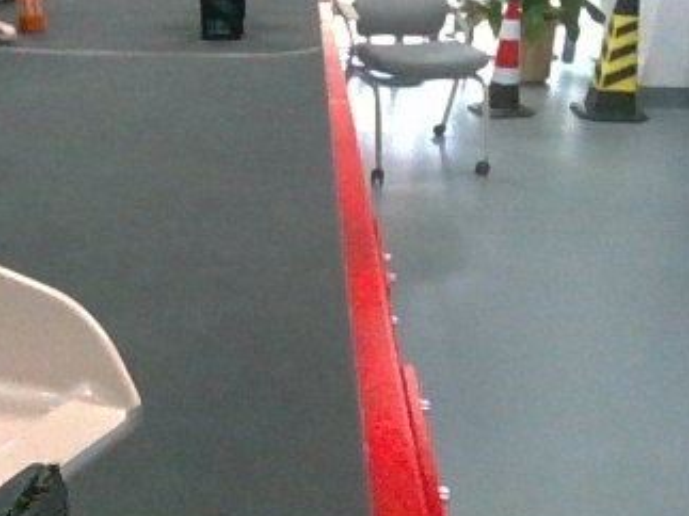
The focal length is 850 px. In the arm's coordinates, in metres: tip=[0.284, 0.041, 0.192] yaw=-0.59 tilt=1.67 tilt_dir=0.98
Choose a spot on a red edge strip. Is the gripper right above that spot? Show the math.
Red edge strip: pixel (376, 410)
Where the gripper would land: below the image
Offset right in the image ≈ 0.003 m
Offset up in the image ≈ 0.379 m
Image right, in the arm's axes = (cos(yaw), sin(yaw)) = (cos(-0.59), sin(-0.59)) = (0.831, -0.556)
Image up, in the arm's axes = (-sin(yaw), cos(yaw)) = (0.556, 0.831)
Move = offset right × image right + offset up × image up = 0.003 × (0.831, -0.556) + 0.379 × (0.556, 0.831) = (0.213, 0.313) m
New position = tip + move = (0.284, 0.041) + (0.213, 0.313) = (0.497, 0.354) m
Distance to move = √(0.213² + 0.313²) = 0.379 m
Lined up (within 0.02 m)? 0.379 ≥ 0.02, so no
